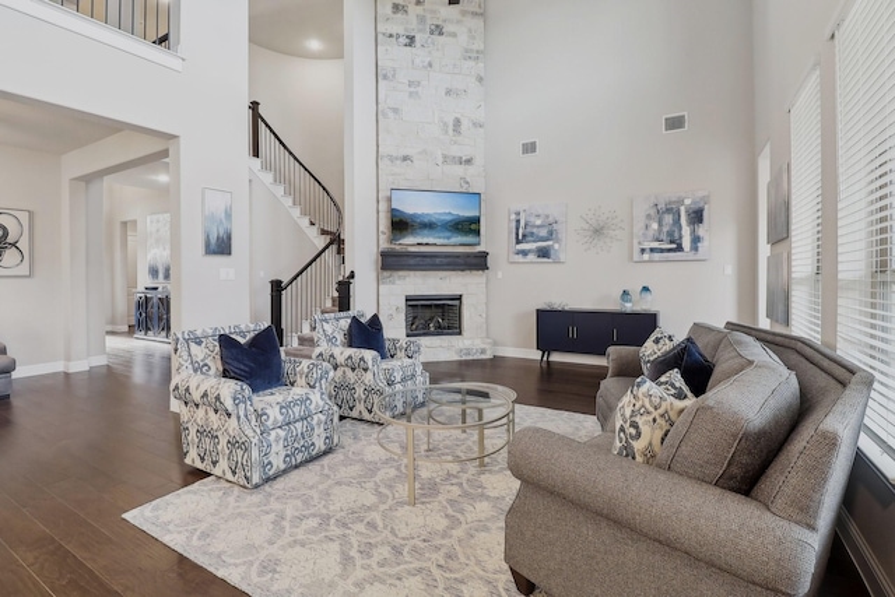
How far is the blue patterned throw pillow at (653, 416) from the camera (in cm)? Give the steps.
Edges: (676, 369), (619, 455)
Physical size ≈ 36.0 cm
Size in pixels = √((676 - 619)² + (455 - 369)²) = 103 px
Focal length ≈ 460 px
Distance from the camera = focal length × physical size / size in pixels = 460 × 36.0 / 103 = 160.8 cm
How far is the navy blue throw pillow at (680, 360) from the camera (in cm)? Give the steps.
Edges: (649, 363), (708, 385)
Physical size ≈ 28.0 cm
Size in pixels = √((708 - 649)² + (385 - 363)²) = 63 px
Distance from the camera = focal length × physical size / size in pixels = 460 × 28.0 / 63 = 204.4 cm
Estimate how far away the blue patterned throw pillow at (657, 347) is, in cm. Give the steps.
Edges: (674, 335), (641, 369)
Physical size ≈ 29.7 cm
Size in pixels = √((674 - 641)² + (369 - 335)²) = 47 px
Distance from the camera = focal length × physical size / size in pixels = 460 × 29.7 / 47 = 290.7 cm
